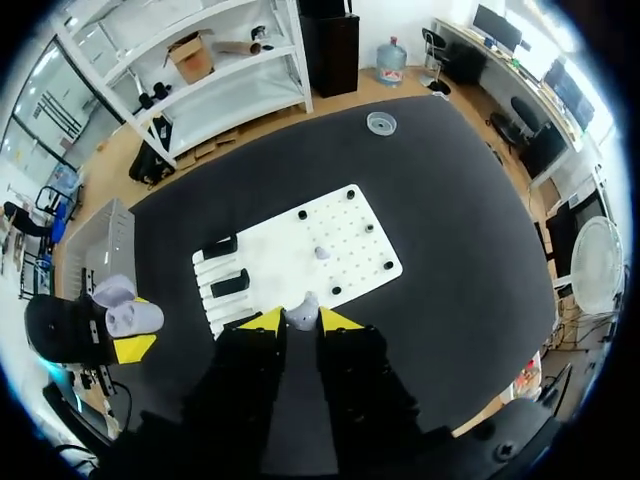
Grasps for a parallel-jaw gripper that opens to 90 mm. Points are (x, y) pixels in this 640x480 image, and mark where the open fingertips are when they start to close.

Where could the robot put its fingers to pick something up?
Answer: [[310, 259], [337, 254]]

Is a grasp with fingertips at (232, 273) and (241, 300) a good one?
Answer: Yes

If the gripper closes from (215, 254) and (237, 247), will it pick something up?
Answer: No

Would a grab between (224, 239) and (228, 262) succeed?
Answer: Yes

